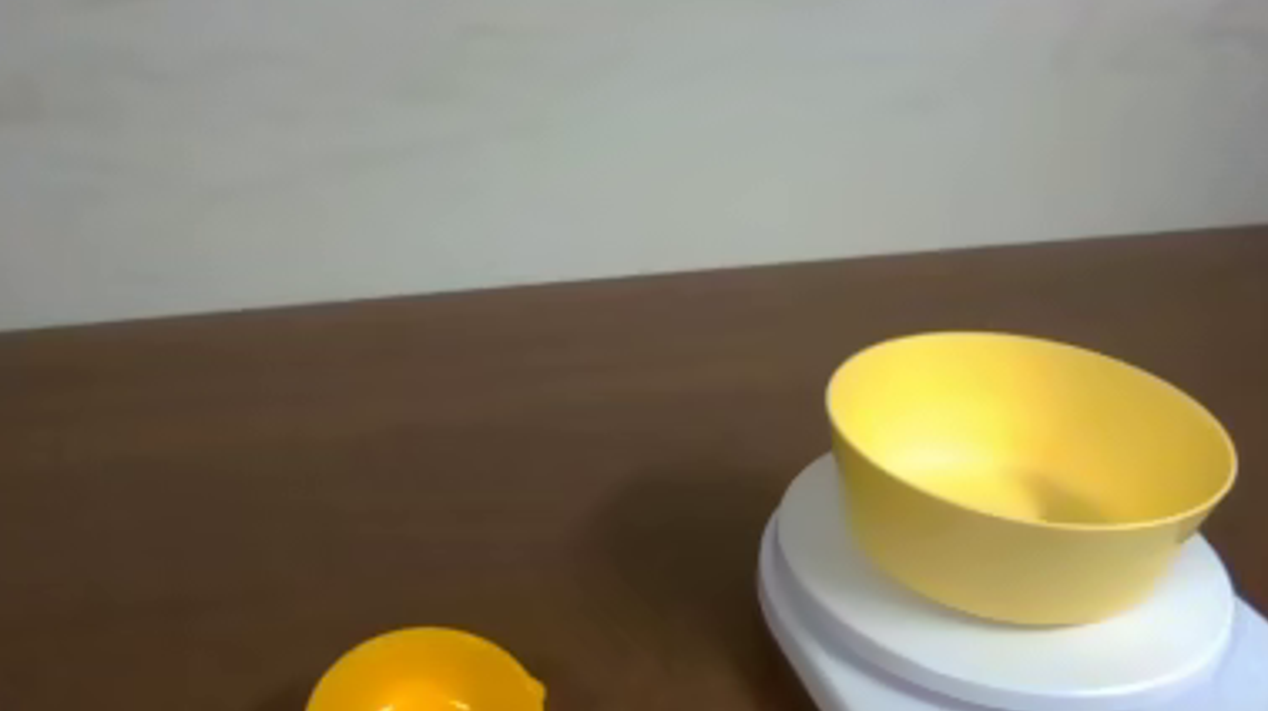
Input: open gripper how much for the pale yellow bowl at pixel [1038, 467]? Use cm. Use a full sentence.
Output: The true width of the pale yellow bowl at pixel [1038, 467] is 11.1 cm.
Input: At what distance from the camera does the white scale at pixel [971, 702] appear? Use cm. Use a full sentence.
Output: The white scale at pixel [971, 702] lies at roughly 30.9 cm from the camera.
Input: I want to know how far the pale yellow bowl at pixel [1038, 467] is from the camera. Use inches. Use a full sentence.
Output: The range from the camera to the pale yellow bowl at pixel [1038, 467] is 15.1 in.
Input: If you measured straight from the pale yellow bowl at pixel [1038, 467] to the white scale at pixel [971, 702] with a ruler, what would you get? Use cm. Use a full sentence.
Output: The direct distance between the pale yellow bowl at pixel [1038, 467] and the white scale at pixel [971, 702] works out to 11.2 cm.
